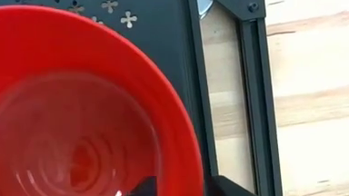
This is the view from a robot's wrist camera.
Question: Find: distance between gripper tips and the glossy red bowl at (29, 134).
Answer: Roughly 85 millimetres.

